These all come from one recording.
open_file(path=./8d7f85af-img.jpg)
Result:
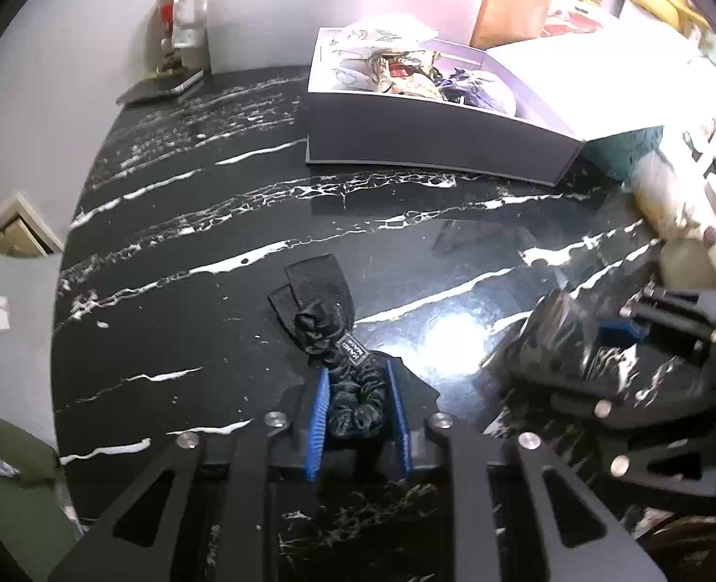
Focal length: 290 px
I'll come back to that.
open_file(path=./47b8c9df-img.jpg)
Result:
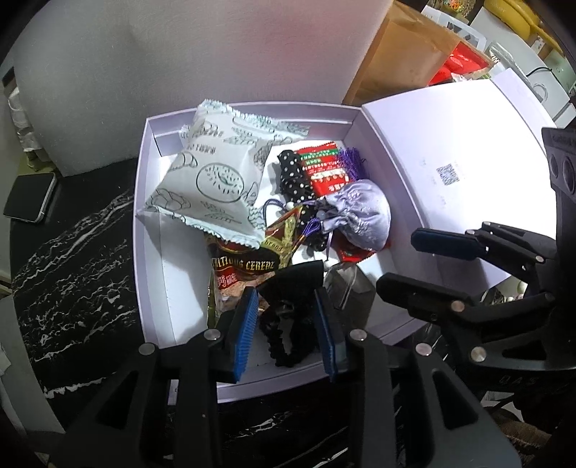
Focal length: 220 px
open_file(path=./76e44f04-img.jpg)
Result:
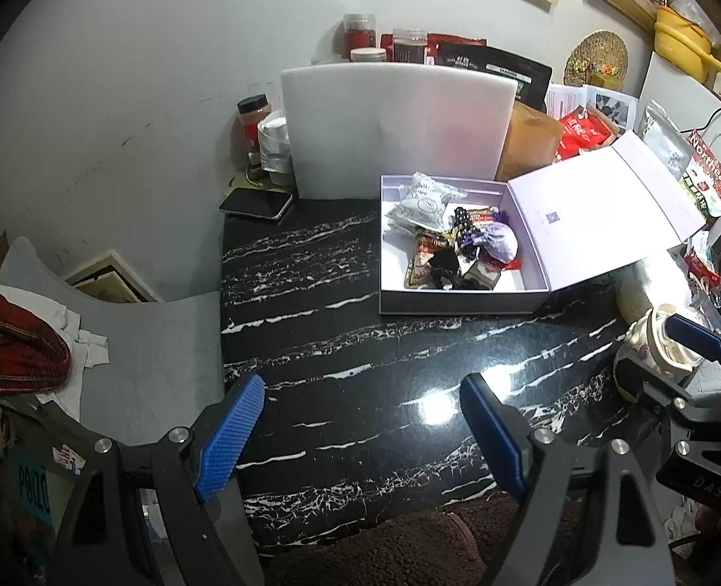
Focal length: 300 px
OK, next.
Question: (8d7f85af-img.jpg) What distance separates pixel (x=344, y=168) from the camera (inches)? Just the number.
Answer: 7.7

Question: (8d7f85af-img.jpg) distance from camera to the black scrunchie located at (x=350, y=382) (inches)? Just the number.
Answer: 4.3

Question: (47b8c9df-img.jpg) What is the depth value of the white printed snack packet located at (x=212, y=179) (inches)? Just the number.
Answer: 4.2

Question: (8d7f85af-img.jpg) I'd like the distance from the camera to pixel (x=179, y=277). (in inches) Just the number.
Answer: 5.7

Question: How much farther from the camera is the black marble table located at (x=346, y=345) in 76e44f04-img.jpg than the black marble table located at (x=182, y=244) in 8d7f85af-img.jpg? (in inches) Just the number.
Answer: 8.4

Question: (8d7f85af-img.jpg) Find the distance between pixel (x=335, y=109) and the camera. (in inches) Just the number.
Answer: 6.1

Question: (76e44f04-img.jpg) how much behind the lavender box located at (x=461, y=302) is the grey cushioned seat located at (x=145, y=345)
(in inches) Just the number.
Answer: 12.0

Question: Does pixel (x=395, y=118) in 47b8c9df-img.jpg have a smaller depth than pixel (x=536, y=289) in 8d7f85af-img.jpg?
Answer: Nope.

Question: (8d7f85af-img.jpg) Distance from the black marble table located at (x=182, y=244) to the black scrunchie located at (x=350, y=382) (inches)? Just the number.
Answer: 5.2

